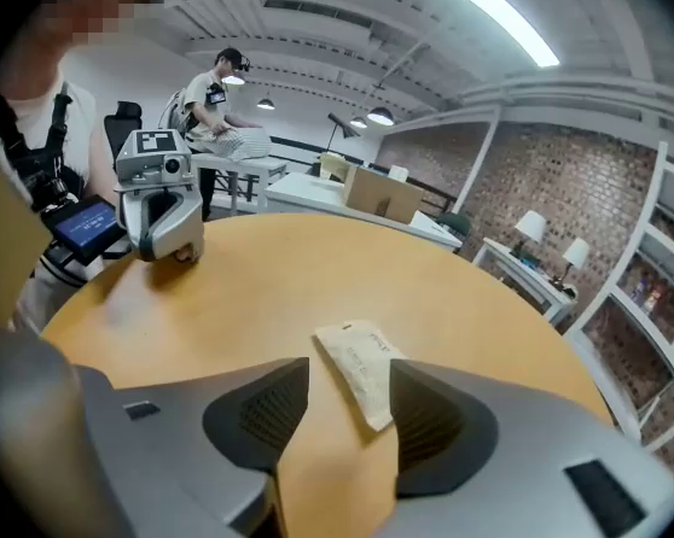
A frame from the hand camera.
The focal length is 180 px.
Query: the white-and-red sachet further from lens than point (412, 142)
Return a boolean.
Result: This image doesn't seem to have a white-and-red sachet in it.
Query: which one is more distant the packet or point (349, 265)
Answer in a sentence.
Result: Out of the packet and point (349, 265), the one further from the camera is point (349, 265).
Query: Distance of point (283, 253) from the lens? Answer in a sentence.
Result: The distance from the camera to point (283, 253) is 29.2 centimetres.
